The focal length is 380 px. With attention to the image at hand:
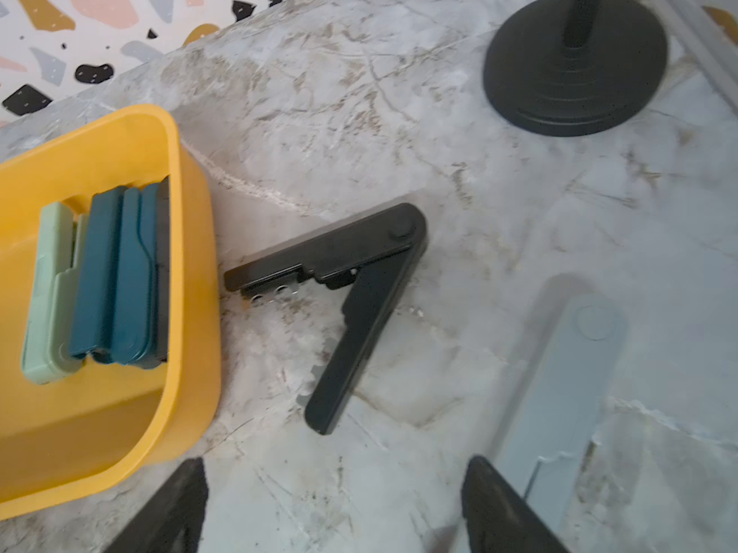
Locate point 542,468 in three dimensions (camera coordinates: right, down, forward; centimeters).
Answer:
(8.0, 8.3, 18.8)

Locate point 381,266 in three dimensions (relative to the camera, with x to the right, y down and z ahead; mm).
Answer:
(6, -6, 240)

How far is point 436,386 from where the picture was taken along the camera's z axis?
0.763 feet

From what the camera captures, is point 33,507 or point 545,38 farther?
point 545,38

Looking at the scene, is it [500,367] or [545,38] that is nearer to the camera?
[500,367]

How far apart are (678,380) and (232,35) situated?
0.456 metres

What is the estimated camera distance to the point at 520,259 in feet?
0.814

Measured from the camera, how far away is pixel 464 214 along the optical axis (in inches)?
10.45

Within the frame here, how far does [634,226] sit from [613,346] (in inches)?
3.31

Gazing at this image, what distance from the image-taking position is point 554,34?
275 mm

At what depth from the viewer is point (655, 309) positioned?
22.4cm

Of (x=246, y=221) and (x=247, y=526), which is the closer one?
(x=247, y=526)

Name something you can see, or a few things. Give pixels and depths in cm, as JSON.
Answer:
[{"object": "black pliers", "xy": [358, 293], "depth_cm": 23.8}, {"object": "black stand", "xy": [575, 61], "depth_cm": 26.4}]

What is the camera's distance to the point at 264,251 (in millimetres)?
290

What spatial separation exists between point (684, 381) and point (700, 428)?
21mm

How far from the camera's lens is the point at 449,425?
0.224 meters

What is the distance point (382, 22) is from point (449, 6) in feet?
0.195

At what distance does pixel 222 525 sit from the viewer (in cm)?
23.0
